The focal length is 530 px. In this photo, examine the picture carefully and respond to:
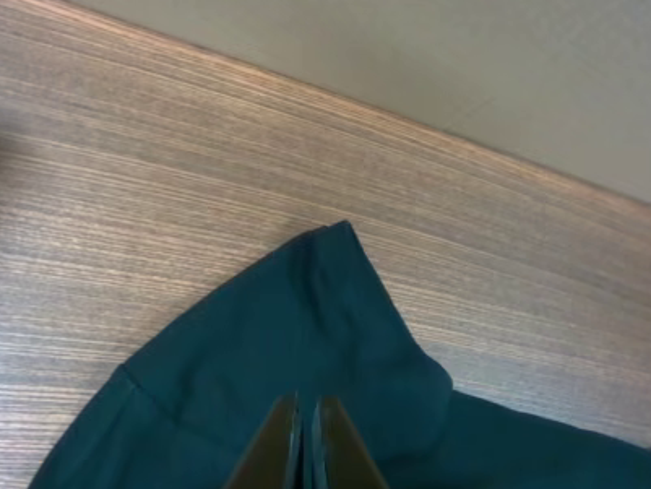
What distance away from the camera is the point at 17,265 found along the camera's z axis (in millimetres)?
280

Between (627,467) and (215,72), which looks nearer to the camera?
(215,72)

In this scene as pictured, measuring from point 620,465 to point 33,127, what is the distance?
0.467 meters

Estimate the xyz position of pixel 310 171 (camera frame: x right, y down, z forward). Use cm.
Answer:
(-1.1, -5.2, 37.4)

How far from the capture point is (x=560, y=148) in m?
0.439

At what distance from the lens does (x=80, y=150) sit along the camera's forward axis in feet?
1.029

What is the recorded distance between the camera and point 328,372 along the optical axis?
12.94 inches

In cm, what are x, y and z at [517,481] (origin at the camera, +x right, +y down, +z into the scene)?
(12.8, 15.9, 35.9)

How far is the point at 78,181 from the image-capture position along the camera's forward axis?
1.009ft

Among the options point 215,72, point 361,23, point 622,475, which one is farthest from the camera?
point 622,475

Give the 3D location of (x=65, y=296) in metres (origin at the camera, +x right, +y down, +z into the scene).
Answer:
(-0.143, 0.028, 0.285)

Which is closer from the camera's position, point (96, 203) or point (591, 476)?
point (96, 203)

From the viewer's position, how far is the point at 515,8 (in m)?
0.305

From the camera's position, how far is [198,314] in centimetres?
30.8

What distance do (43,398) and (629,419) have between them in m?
0.413

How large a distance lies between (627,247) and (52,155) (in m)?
0.473

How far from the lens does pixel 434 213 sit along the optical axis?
405 millimetres

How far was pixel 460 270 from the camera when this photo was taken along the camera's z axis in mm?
397

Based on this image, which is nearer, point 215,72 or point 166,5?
point 166,5

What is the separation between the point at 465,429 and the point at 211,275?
0.643ft

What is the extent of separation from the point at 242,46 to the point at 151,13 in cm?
6.3

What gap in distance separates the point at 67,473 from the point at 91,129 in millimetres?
196

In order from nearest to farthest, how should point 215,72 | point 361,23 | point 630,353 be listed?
point 361,23 < point 215,72 < point 630,353
